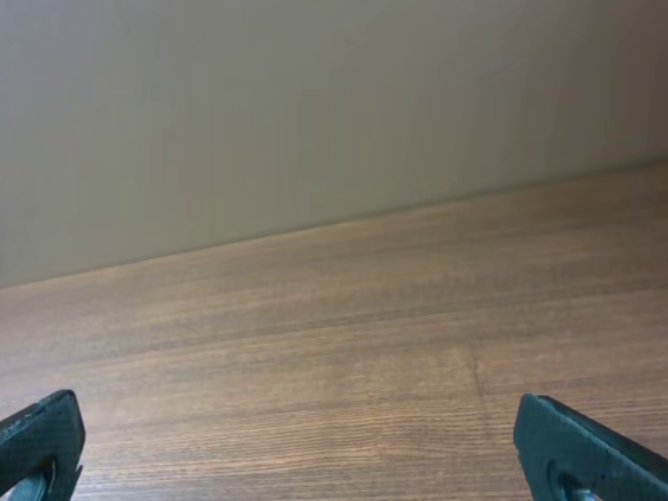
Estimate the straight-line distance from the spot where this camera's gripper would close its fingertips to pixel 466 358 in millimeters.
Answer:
292

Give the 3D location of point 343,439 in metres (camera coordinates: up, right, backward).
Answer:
(-0.132, 0.006, -0.317)

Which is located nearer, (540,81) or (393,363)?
(393,363)

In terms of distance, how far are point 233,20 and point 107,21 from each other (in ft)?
0.47

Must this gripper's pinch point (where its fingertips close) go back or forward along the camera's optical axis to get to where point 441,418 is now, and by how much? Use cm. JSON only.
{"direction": "forward", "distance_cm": 22.1}

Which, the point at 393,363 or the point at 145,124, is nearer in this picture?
the point at 393,363

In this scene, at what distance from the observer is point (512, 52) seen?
1.710ft

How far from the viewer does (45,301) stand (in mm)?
619

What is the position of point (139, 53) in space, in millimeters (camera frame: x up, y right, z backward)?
(232, -229, -516)

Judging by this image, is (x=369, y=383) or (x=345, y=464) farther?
(x=369, y=383)

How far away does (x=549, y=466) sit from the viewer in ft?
0.28

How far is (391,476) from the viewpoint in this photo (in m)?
0.28

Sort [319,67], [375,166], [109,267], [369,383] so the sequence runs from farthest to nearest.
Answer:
[109,267] → [375,166] → [319,67] → [369,383]

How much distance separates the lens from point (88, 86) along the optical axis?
1.753 ft

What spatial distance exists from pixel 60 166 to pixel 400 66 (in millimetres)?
463

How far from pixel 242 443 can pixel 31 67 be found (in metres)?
0.51

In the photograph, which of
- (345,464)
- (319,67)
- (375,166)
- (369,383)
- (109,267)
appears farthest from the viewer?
(109,267)

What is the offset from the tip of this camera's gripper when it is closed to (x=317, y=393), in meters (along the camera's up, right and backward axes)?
(-0.079, -0.008, -0.265)

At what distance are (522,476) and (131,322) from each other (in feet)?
1.41

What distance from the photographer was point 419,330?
401mm

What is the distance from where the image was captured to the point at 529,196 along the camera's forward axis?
581mm

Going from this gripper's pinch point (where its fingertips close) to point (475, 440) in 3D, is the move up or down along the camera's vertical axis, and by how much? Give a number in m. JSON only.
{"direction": "down", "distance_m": 0.088}

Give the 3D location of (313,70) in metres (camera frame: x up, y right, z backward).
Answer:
(0.212, -0.025, -0.529)

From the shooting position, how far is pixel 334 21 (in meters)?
0.50

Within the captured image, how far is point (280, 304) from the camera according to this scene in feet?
1.60

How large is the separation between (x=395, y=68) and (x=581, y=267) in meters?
0.29

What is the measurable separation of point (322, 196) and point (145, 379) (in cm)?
32.1
